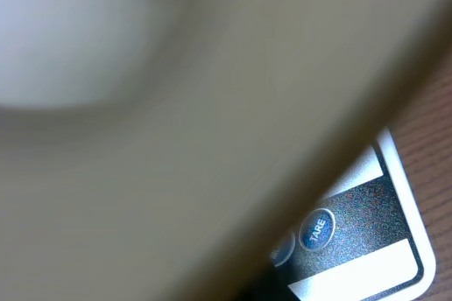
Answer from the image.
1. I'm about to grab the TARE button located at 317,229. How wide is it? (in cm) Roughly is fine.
1 centimetre
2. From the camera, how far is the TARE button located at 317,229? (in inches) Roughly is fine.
4 inches
